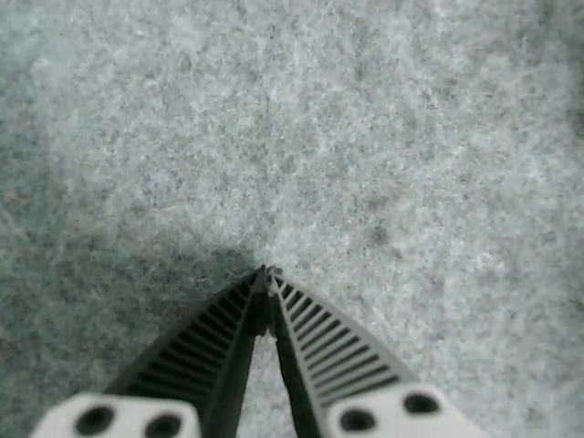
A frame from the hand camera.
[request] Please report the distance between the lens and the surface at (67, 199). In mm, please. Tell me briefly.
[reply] From the lens, the surface at (67, 199) is about 135 mm away.
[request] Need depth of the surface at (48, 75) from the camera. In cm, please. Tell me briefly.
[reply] The surface at (48, 75) is at a depth of 13.8 cm.
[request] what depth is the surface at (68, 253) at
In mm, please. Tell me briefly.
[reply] The surface at (68, 253) lies at roughly 134 mm from the camera.
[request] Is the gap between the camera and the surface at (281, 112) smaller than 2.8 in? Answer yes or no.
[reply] No.
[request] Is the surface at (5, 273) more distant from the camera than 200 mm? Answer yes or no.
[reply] No.
